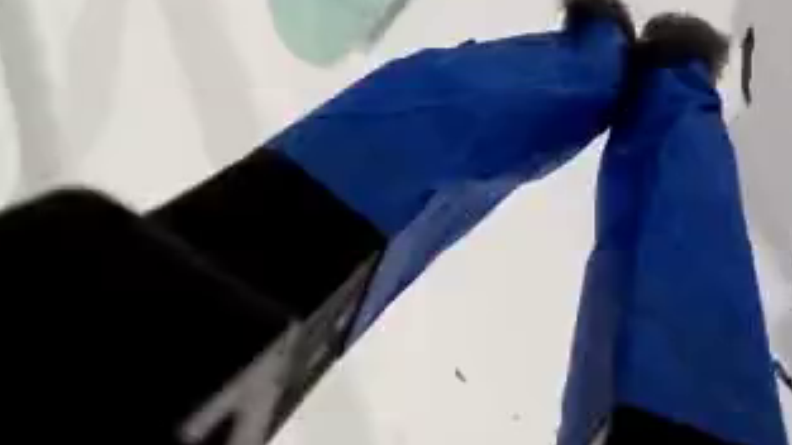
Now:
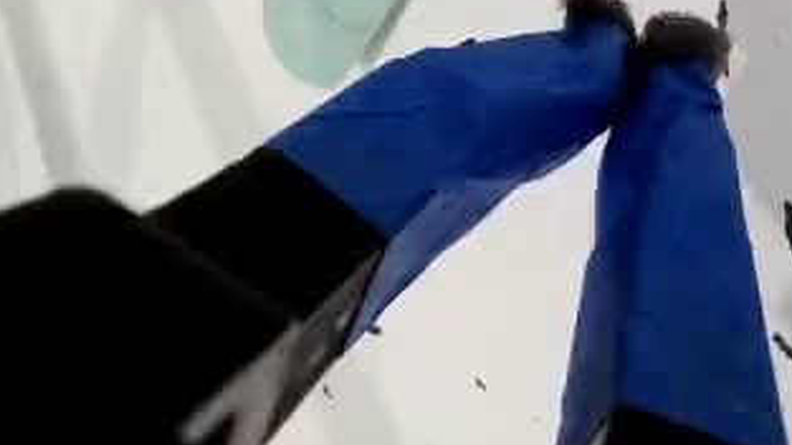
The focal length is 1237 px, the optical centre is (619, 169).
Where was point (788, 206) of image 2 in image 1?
out of view
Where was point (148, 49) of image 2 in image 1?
[134, 5]
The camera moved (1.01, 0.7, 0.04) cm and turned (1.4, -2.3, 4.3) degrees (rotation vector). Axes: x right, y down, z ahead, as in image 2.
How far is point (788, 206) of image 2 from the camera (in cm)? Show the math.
In image 1: out of view, so can't triangulate
Depth by eye ≈ 17.8 cm
